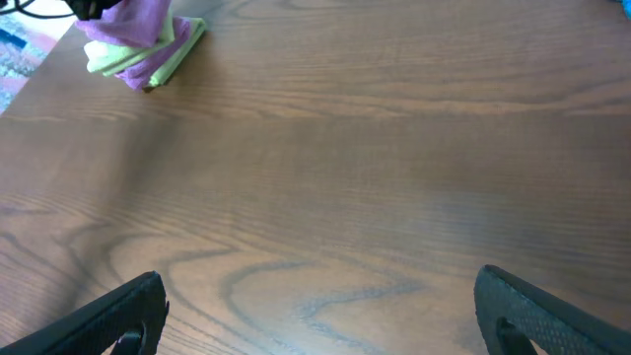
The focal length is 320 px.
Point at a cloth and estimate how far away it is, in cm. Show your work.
Position in the image: (128, 26)
Edge pixels: (75, 23), (162, 23)
Apparent size = 162 - 75 = 87 px
Physical size: about 12.7 cm
Depth = focal length * physical size / apparent size = 320 * 12.7 / 87 = 46.7 cm
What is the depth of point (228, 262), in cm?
35.2
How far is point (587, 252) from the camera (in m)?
0.243
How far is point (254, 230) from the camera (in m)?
0.359
